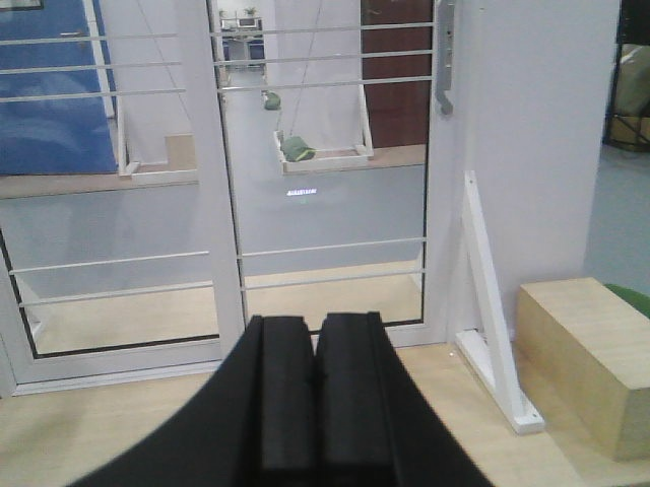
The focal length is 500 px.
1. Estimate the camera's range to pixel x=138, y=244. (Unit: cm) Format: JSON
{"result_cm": 142.1}
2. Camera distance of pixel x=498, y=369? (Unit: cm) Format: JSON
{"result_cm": 133.4}
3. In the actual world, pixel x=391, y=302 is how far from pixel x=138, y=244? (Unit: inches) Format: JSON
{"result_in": 30.6}
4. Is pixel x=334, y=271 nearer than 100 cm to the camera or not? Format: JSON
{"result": false}
